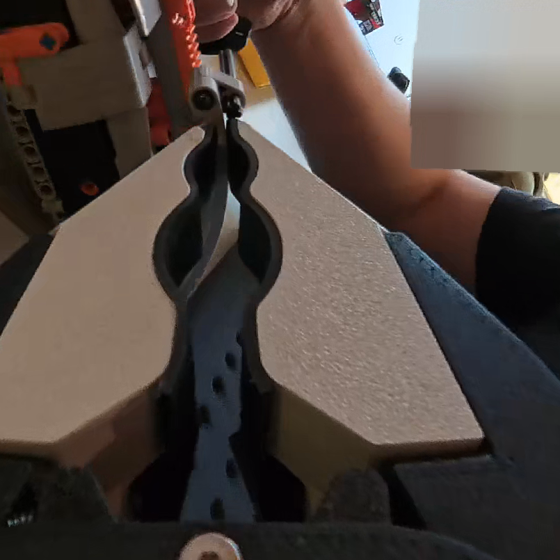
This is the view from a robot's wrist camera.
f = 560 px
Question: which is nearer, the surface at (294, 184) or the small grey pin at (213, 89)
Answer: That's the surface at (294, 184).

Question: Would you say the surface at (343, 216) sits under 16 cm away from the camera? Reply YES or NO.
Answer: YES

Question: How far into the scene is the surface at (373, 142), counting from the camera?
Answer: It's 39.0 cm away.

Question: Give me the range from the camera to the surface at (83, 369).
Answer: I'd estimate 7.4 cm.

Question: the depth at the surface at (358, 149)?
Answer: About 39.2 cm.

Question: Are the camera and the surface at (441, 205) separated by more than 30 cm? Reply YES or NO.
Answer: YES

